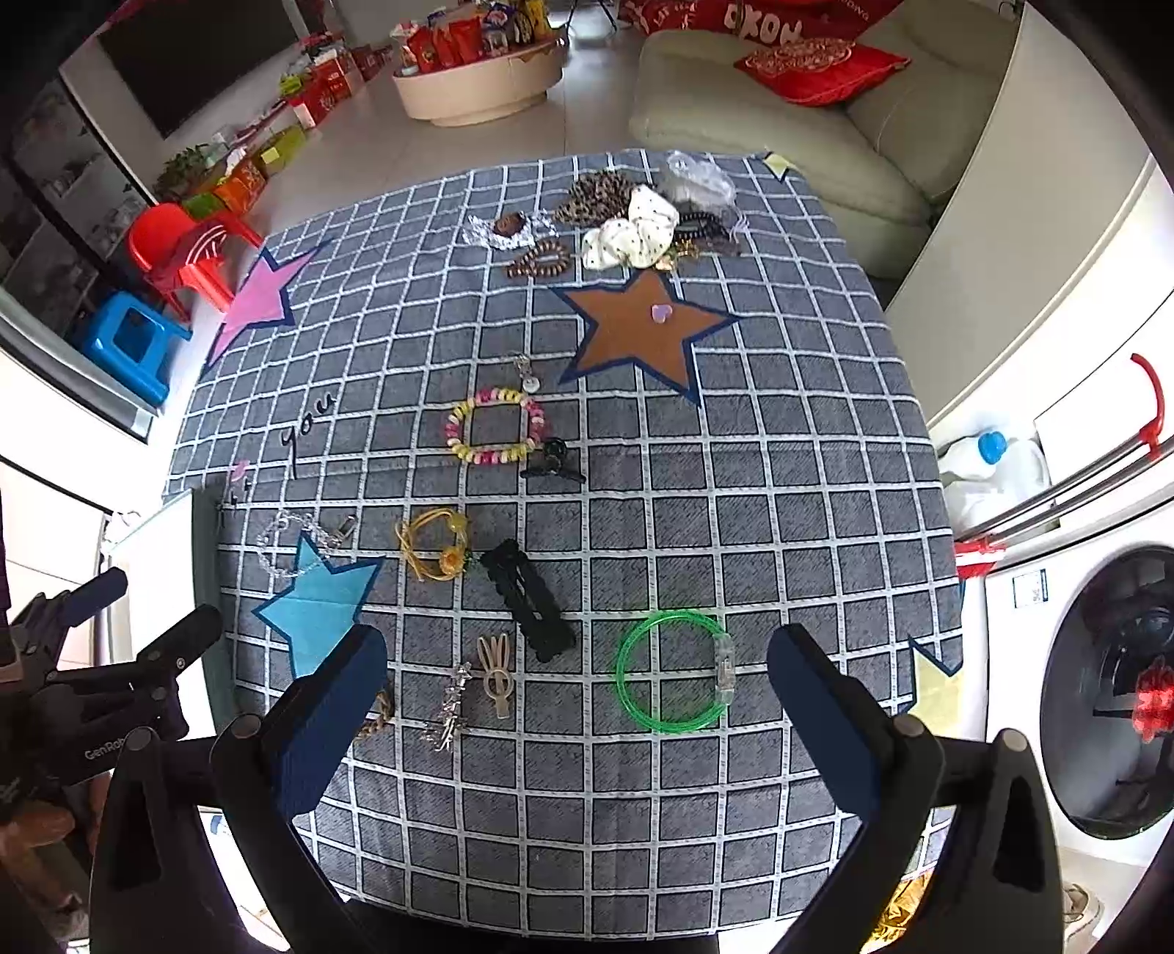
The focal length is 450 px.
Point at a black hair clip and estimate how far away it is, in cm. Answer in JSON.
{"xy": [511, 571], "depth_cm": 28.4}
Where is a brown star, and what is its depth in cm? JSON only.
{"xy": [621, 329], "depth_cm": 33.9}
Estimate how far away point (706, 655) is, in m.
0.26
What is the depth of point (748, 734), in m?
0.24
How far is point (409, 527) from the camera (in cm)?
30.2
